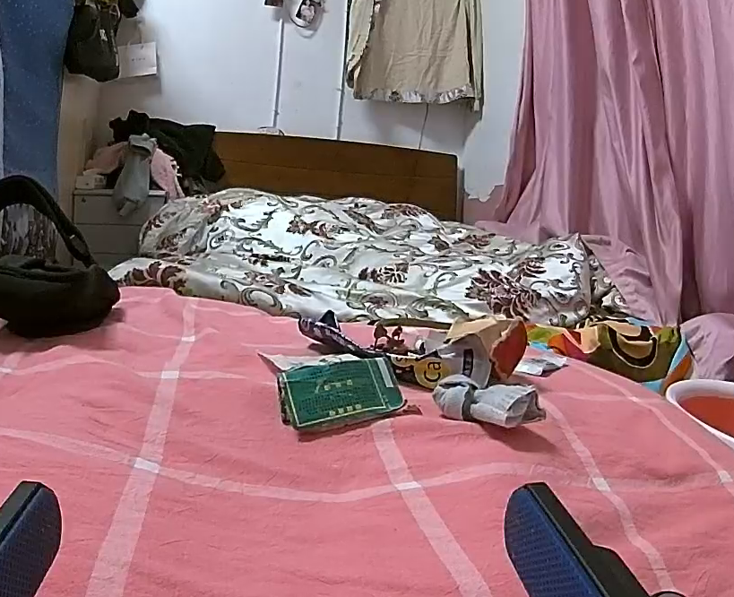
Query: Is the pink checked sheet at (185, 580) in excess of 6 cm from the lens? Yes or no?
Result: Yes
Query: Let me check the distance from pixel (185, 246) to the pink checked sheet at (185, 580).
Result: 163.5 cm
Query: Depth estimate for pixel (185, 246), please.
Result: 166.7 cm
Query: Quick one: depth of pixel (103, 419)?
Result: 22.7 cm
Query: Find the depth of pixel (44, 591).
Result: 11.2 cm
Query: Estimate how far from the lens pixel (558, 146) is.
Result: 189.2 cm
